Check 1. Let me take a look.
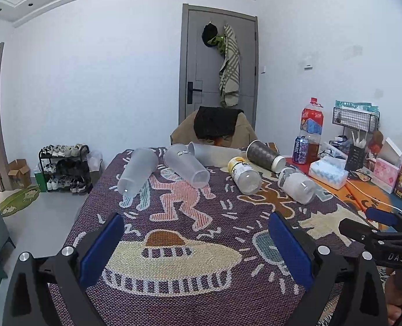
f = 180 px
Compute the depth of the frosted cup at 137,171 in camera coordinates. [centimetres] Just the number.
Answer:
44.4
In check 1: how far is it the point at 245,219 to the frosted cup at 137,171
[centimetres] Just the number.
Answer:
29.0
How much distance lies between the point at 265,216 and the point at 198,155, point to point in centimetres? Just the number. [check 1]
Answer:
29.3
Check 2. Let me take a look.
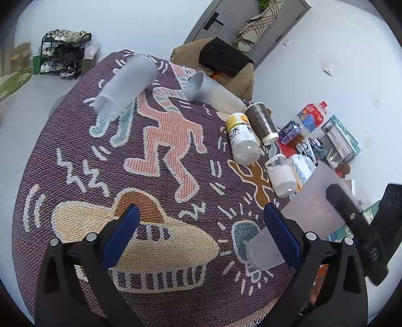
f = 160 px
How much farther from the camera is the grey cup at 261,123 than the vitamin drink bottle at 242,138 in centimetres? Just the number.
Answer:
15.1
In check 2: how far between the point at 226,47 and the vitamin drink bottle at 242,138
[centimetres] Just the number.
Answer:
85.2
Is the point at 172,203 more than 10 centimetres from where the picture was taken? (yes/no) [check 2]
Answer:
yes
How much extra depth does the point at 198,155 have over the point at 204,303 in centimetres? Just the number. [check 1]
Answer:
39.2
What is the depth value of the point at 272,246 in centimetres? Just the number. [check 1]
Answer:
28.0
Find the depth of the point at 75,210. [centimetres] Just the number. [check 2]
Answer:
13.6
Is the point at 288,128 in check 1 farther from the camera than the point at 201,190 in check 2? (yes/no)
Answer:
yes
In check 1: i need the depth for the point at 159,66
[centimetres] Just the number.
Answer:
163.5
